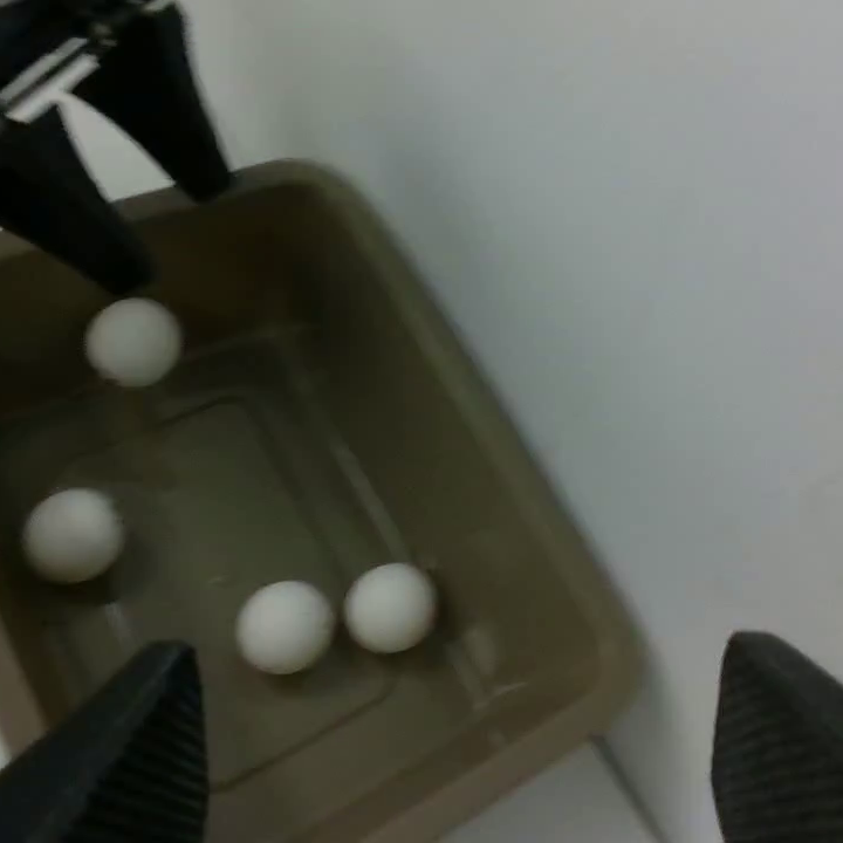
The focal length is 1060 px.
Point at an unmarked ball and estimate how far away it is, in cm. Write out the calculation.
Location: (74, 530)
Edges: (26, 555), (117, 516)
Apparent size = sqrt((117 - 26)**2 + (555 - 516)**2) = 99 px
True size ~ 4.2 cm
Depth = focal length * true size / apparent size = 1060 * 4.2 / 99 = 45.0 cm
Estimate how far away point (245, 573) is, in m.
0.52
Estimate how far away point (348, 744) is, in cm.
48.9
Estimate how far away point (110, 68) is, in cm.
43.0
